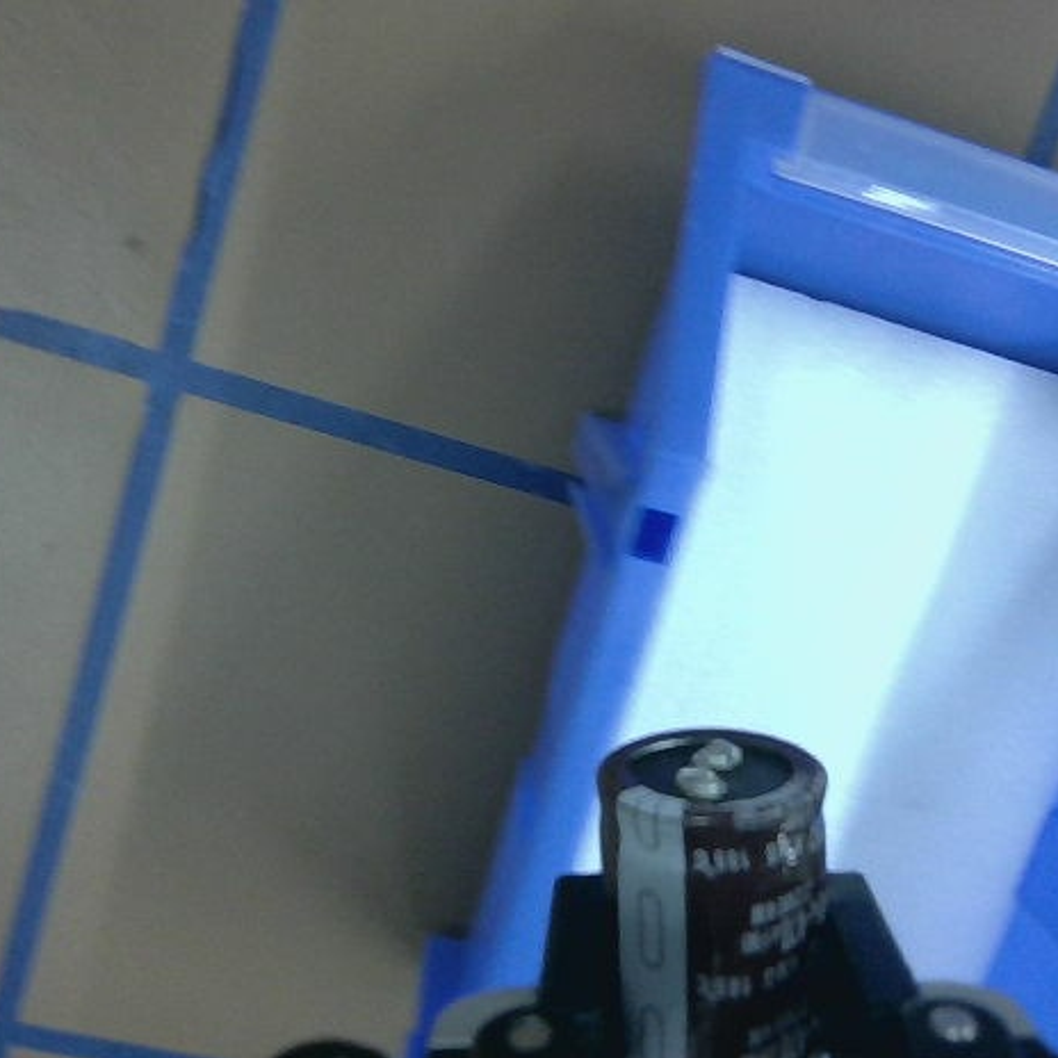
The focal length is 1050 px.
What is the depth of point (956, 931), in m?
0.389
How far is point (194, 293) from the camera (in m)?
0.315
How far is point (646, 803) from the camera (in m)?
0.133
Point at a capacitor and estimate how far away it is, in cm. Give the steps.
Pixel: (712, 856)
Edge pixels: (619, 912), (824, 912)
Size in pixels = 824 - 619 = 205 px
Physical size ≈ 2.7 cm
Distance from the camera = focal length * physical size / size in pixels = 1050 * 2.7 / 205 = 13.8 cm
